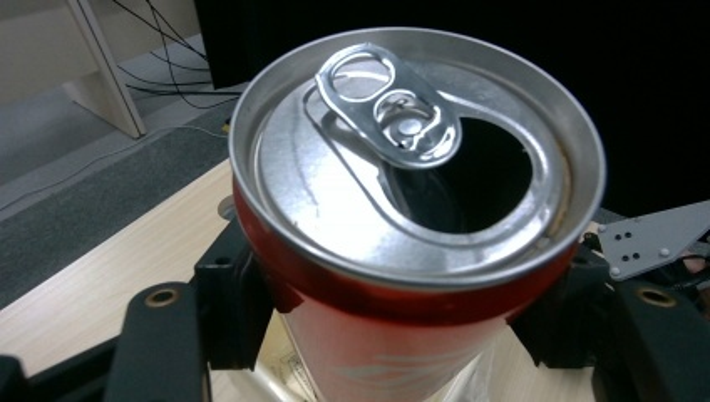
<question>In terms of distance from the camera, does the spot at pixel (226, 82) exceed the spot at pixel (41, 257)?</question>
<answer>yep</answer>
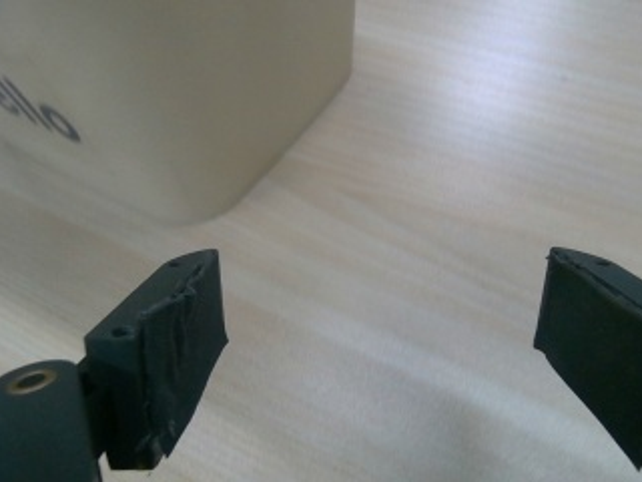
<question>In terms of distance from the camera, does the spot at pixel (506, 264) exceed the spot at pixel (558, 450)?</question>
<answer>yep</answer>
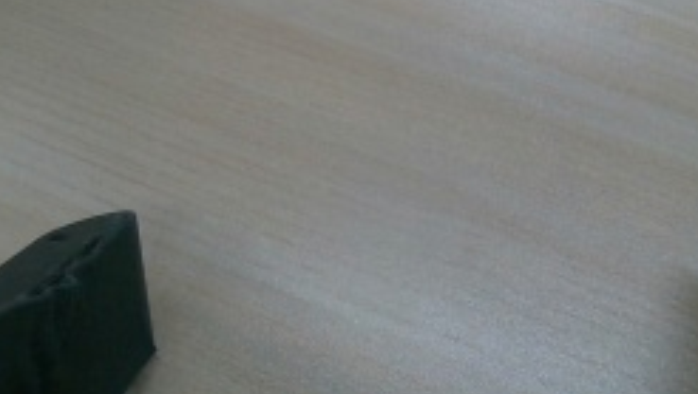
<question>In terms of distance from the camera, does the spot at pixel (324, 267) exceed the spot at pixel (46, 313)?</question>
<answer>yep</answer>
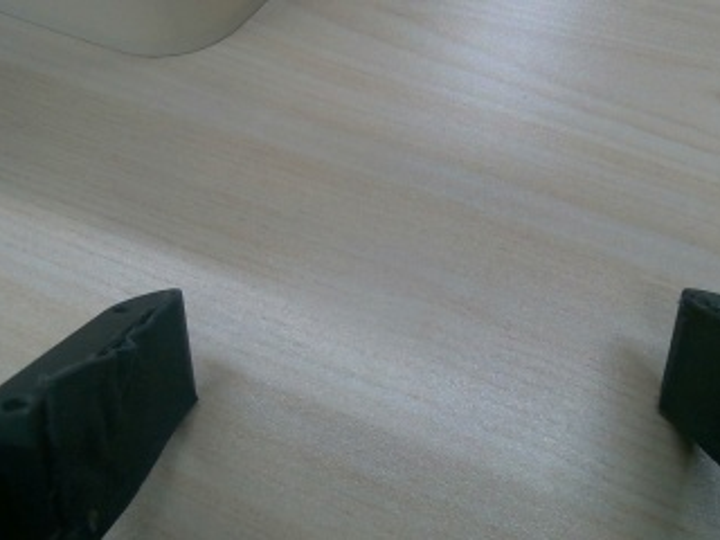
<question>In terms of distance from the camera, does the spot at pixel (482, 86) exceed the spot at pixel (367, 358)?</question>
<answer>yep</answer>
